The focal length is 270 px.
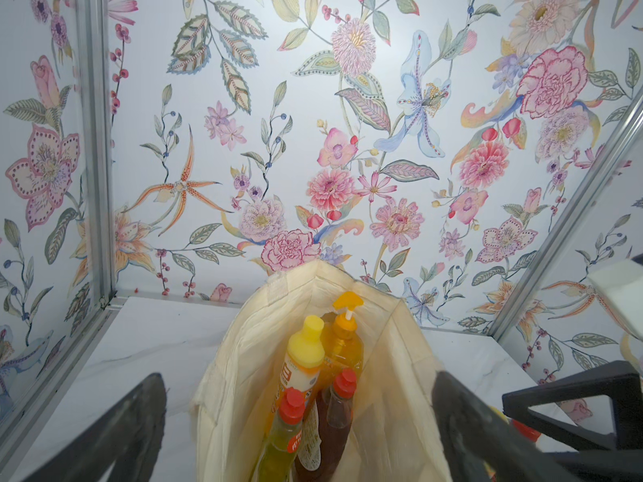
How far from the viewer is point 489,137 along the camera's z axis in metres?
0.708

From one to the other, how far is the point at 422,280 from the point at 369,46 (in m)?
0.616

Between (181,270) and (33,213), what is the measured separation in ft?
1.034

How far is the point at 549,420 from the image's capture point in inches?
8.16

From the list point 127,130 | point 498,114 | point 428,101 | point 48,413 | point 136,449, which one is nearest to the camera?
point 136,449

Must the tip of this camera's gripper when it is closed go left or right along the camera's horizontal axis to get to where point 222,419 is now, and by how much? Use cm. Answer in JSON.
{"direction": "left", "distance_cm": 7.8}

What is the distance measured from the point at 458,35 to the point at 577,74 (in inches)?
12.79

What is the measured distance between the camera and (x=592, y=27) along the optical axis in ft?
2.093

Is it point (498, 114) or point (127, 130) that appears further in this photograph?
point (498, 114)

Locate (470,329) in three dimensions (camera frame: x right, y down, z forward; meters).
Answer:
(0.511, 0.287, 0.989)

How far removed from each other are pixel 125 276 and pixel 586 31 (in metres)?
1.200

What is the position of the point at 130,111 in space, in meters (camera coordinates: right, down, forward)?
(-0.383, -0.244, 0.508)

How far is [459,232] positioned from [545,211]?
25.2 cm

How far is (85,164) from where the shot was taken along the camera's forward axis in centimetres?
49.9

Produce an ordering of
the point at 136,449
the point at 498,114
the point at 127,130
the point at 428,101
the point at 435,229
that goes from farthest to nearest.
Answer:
the point at 435,229
the point at 498,114
the point at 428,101
the point at 127,130
the point at 136,449

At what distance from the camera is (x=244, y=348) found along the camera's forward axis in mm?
342

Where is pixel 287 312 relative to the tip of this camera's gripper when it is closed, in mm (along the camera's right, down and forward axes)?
(-44, 49, 302)

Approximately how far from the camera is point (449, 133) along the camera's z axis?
682mm

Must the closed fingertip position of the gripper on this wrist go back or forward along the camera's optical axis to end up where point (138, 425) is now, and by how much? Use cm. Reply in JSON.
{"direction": "back", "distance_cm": 1.9}

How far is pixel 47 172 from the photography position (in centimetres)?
40.7

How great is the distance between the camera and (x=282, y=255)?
0.721 metres

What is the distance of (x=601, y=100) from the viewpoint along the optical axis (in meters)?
0.717

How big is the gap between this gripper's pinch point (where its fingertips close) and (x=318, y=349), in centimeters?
29.8

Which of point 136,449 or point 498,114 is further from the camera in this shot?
point 498,114

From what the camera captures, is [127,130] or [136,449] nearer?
[136,449]

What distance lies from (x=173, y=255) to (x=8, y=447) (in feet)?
1.275

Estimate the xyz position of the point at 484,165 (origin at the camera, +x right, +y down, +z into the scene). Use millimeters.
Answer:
(420, -185, 738)
